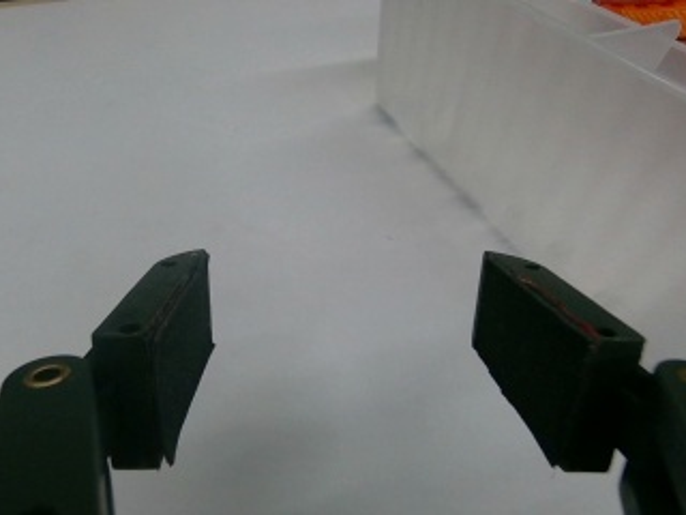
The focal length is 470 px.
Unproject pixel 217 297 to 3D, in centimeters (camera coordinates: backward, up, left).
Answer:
(-18.6, -1.6, 5.1)

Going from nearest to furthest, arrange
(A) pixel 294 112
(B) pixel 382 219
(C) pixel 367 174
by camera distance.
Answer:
(B) pixel 382 219 → (C) pixel 367 174 → (A) pixel 294 112

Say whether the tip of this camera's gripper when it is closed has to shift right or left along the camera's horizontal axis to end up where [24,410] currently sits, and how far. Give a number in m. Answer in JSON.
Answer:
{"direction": "left", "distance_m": 0.040}

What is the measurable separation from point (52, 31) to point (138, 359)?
0.38 metres

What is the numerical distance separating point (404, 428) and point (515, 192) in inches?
4.34

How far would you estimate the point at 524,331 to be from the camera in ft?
0.29

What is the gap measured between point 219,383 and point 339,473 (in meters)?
0.05

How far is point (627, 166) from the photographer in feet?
0.51

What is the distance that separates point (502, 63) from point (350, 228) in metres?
0.09

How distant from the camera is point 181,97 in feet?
0.93

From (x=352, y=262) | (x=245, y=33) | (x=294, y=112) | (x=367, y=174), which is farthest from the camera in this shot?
(x=245, y=33)

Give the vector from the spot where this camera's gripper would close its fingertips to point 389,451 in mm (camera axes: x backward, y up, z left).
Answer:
(-39, -55, -16)

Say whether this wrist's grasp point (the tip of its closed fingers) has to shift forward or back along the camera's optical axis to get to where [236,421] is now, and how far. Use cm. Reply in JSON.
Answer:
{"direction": "forward", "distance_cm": 3.9}

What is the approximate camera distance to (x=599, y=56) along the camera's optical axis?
0.495ft

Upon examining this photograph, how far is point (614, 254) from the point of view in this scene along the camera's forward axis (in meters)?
0.17

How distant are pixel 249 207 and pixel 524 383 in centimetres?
16.4

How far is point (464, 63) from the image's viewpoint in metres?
0.21

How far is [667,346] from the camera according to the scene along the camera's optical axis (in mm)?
166

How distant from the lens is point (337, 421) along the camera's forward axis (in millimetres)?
157

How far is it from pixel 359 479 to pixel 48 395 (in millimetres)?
110

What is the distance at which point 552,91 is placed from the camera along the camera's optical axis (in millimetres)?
171

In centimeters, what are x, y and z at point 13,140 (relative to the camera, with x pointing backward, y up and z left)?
(-24.1, 6.5, 18.2)

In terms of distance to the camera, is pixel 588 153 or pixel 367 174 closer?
pixel 588 153

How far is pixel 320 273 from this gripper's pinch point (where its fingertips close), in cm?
8.7

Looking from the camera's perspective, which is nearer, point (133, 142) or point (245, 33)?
point (133, 142)

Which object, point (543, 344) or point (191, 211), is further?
point (191, 211)

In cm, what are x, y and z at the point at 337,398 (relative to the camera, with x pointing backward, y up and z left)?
(-16.3, -4.9, 0.2)
